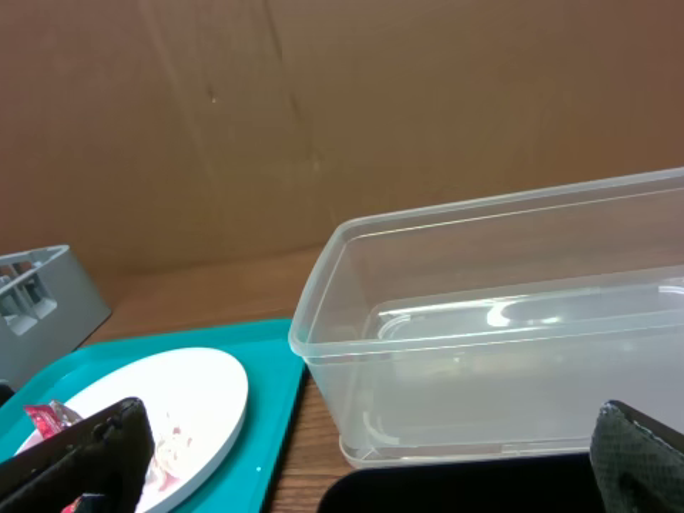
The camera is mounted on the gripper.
For this photo, is the surface at x=47, y=136 or the surface at x=589, y=443 closer to the camera? Reply in plain English.
=> The surface at x=589, y=443, it seems.
Camera distance of the surface at x=634, y=361? Reply in plain English.
=> Depth: 23.3 centimeters.
Depth reading at the surface at x=406, y=180? Reply in plain English.
=> Somewhere near 59.9 centimeters.
